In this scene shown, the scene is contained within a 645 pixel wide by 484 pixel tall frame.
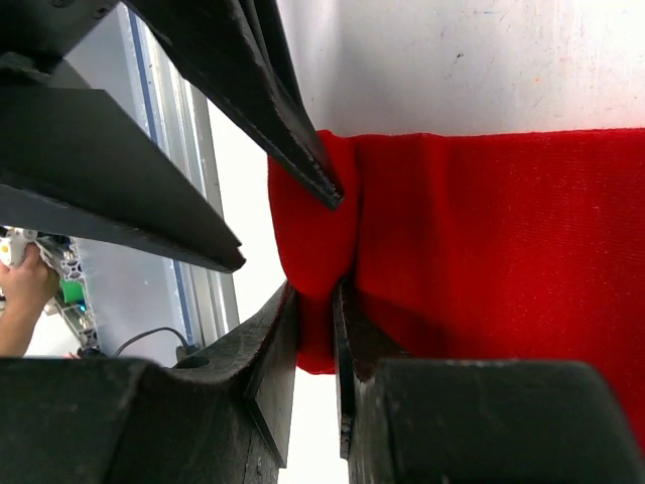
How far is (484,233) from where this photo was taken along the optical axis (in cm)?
10.5

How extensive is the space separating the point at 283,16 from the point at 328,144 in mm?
70

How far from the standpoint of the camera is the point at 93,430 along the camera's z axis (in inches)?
1.20

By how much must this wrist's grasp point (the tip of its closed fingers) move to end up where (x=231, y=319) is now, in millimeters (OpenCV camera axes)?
(-58, 32, 105)

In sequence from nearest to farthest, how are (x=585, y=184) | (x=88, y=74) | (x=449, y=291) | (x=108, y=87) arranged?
(x=585, y=184) → (x=449, y=291) → (x=108, y=87) → (x=88, y=74)

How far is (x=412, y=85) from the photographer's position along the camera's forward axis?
12.1 cm

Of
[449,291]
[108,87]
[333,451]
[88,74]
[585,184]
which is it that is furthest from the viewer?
[88,74]

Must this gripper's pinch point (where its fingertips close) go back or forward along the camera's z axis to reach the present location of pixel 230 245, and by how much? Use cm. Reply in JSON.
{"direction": "back", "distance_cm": 2.0}

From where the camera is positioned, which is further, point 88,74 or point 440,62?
point 88,74

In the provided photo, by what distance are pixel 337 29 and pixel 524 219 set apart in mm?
93

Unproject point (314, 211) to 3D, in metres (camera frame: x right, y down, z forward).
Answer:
(-0.005, -0.009, 0.129)

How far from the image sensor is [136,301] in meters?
0.41

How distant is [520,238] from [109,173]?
4.09 inches

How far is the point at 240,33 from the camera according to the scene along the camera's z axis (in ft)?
0.23

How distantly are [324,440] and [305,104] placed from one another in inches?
6.41

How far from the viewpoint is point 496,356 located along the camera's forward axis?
10.7 cm

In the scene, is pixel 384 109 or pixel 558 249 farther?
pixel 384 109

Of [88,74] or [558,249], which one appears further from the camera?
[88,74]

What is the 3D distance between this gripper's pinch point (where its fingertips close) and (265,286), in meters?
0.07

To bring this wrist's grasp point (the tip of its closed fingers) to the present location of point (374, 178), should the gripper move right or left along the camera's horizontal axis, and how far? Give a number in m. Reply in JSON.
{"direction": "right", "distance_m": 0.019}

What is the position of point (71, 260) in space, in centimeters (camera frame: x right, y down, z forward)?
(-42.4, 3.4, 64.1)

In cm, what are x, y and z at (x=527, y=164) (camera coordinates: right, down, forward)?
(4.8, -1.8, 9.6)

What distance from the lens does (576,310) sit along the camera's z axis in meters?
0.09

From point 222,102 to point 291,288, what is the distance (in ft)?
0.23

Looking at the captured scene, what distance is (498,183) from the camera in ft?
0.33

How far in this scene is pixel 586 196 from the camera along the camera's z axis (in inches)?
3.51

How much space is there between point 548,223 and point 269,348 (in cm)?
7.2
